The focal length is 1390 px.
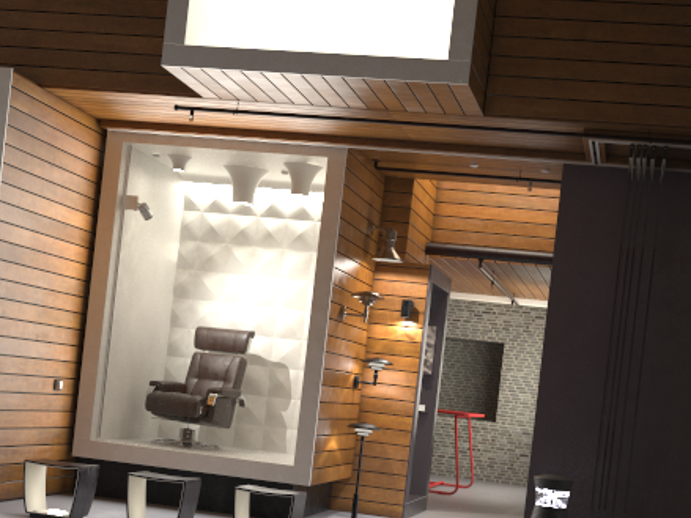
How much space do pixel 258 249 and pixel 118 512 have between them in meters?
3.36

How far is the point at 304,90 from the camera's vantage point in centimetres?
943

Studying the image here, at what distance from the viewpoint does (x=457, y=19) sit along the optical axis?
346 inches

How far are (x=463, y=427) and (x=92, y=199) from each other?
9.97 meters

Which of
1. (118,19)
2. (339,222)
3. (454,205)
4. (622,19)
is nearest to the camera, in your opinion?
(622,19)

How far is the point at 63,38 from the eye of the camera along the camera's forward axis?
1032 cm

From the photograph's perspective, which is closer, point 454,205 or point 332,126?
point 332,126

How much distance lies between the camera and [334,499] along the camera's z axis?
12.6 meters

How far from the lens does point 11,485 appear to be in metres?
10.3

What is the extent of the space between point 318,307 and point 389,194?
2101mm

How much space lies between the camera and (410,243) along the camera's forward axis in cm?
1284

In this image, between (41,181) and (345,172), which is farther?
(345,172)

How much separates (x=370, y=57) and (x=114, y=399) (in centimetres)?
431

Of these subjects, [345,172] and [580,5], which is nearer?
[580,5]

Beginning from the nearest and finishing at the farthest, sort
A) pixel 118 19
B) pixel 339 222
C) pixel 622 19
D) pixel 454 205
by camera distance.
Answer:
pixel 622 19 < pixel 118 19 < pixel 339 222 < pixel 454 205

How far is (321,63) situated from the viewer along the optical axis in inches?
352

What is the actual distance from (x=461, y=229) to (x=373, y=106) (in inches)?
177

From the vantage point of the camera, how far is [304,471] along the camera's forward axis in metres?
10.9

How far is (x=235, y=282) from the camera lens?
42.4 ft

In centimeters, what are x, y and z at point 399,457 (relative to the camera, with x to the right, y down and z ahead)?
(48, 179, 1249)

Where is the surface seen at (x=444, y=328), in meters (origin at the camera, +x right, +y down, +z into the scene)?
(0.98, 0.69, 13.83)

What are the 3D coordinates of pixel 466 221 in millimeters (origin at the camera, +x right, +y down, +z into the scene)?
(1206, -367, 14021)

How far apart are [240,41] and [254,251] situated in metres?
3.02
